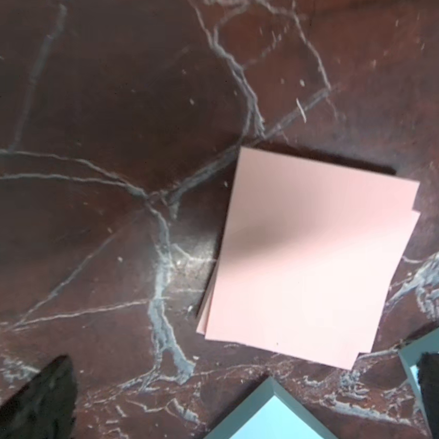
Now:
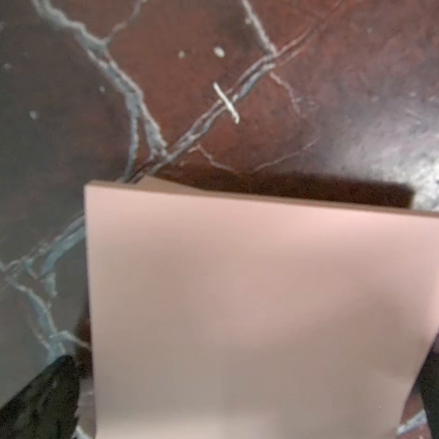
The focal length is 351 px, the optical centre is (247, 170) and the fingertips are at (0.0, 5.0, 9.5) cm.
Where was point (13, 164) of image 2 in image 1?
[172, 129]
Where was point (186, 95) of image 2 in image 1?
[281, 103]
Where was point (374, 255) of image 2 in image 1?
[383, 200]
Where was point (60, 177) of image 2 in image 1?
[199, 141]
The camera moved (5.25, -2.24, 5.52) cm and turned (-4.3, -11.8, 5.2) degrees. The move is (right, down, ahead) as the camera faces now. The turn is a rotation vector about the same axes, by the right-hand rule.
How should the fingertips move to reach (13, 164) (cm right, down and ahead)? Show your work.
In image 1: (172, 129)
Lens distortion: small
Corrected for the turn = (172, 129) rotated by (4.3, 11.8, -5.2) degrees = (240, 107)
Shift in x = 240 - 13 = 227 px
Pixels from centre = 240 - 247 = -7 px
Depth = (focal length × move right - pixels from centre × move ahead) / shift = (351 × 5.25 - (-7) × 5.52) / 227 = (1842.75 - (-38.64)) / 227 = 1881.39 / 227 = 8.3 cm
Right of the camera = (x - centre x) × depth / focal length = (13 - 247) × 8.3 / 351 = -5.5 cm
Down from the camera = (y - centre y) × depth / focal length = (164 - 170) × 8.3 / 351 = -0.1 cm
From the fingertips = (right, down, depth) - fingertips = (-5.5, -0.1, 8.3) - (0.0, 5.0, 9.5) = (-5.5, -5.1, -1.2) cm
Between the fingers? no
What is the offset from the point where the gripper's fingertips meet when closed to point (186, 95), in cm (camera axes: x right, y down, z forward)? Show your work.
In image 1: (281, 103)
Lens distortion: small
Corrected for the turn = (281, 103) rotated by (4.3, 11.8, -5.2) degrees = (350, 65)
Shift in x = 350 - 186 = 164 px
Pixels from centre = 350 - 247 = 103 px
Depth = (focal length × move right - pixels from centre × move ahead) / shift = (351 × 5.25 - 103 × 5.52) / 164 = (1842.75 - 568.56) / 164 = 1274.19 / 164 = 7.8 cm
Right of the camera ≈ -1.3 cm
Down from the camera ≈ -1.5 cm
From the fingertips = (right, down, depth) - fingertips = (-1.3, -1.5, 7.8) - (0.0, 5.0, 9.5) = (-1.3, -6.5, -1.7) cm
Between the fingers? no
